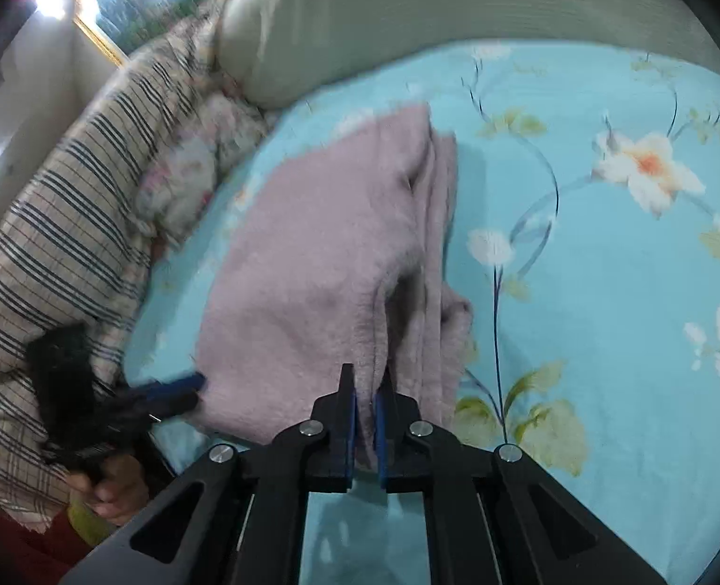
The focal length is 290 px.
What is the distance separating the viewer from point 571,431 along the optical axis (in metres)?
0.10

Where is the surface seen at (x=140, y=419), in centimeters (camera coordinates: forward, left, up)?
(15.9, 16.7, -9.5)

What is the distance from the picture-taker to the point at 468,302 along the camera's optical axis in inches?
6.37

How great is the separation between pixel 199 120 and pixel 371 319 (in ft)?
2.26

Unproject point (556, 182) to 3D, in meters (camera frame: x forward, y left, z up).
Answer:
(0.171, -0.146, 0.083)

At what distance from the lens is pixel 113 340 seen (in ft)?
1.46

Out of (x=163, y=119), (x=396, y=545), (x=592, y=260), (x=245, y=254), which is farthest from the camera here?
(x=163, y=119)

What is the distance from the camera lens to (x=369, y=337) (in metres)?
0.11

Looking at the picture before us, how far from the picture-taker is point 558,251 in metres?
0.15

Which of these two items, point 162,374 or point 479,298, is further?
point 162,374

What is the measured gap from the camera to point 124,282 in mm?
490

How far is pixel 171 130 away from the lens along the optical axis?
499mm

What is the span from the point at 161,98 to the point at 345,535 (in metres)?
0.81

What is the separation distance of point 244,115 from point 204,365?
2.046ft

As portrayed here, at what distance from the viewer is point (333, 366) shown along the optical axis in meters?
0.14

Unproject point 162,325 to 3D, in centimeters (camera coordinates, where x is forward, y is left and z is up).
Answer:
(38.9, 31.4, -5.1)

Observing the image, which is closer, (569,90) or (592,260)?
(592,260)

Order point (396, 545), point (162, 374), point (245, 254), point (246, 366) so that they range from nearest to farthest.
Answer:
point (396, 545) → point (246, 366) → point (245, 254) → point (162, 374)

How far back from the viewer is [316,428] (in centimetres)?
7.8

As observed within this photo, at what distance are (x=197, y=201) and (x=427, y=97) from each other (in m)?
0.51

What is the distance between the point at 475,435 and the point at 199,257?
1.549 feet

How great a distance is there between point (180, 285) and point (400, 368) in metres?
0.44

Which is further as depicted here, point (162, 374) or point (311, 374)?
point (162, 374)
